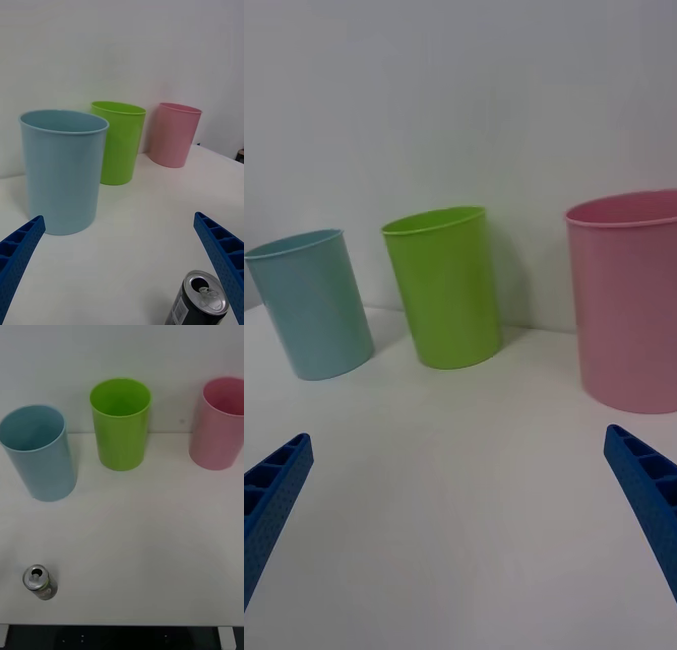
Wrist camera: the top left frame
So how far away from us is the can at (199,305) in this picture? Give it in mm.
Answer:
~218 mm
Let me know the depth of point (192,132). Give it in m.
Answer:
~0.741 m
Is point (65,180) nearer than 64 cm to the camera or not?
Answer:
yep
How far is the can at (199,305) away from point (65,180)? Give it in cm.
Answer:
~25.9 cm
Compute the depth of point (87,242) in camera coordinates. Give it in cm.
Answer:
~40.0 cm
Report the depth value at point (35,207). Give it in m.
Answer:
~0.386 m
